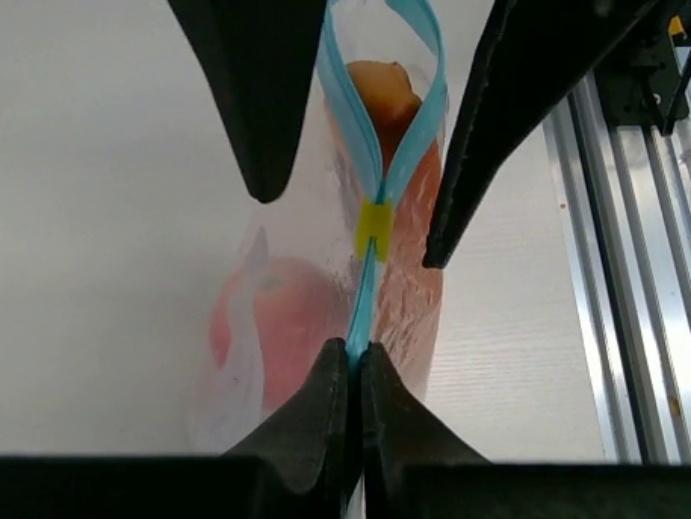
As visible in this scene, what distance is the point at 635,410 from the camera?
1.316 ft

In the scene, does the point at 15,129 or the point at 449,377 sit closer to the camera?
the point at 449,377

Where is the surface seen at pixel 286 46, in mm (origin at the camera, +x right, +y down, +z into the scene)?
(-11, -40, 113)

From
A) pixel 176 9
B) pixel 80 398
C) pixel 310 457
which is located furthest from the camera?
pixel 80 398

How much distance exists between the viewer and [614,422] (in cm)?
39.7

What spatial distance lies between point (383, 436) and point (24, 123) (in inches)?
17.58

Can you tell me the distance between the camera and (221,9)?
9.4 cm

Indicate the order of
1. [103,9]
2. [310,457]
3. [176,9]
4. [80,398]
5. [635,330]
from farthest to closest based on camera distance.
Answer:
[103,9]
[635,330]
[80,398]
[176,9]
[310,457]

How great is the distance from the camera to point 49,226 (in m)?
0.417

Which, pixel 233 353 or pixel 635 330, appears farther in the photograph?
pixel 635 330

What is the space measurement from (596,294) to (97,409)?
35.5 centimetres

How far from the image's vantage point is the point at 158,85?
1.502ft

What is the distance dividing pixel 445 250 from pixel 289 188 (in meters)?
0.314

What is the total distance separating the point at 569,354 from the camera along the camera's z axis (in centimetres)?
40.9

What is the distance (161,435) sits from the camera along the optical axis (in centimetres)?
37.7

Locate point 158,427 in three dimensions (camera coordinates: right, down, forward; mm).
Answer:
(-120, 108, 379)

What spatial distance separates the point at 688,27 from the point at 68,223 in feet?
1.722

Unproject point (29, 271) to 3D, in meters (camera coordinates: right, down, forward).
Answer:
(-0.214, 0.008, 0.406)

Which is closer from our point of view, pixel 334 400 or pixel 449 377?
pixel 334 400

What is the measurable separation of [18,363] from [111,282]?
3.03 inches

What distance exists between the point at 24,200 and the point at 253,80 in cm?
37.6

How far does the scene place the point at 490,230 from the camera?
0.436 m

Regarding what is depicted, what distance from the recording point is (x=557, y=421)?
1.293ft
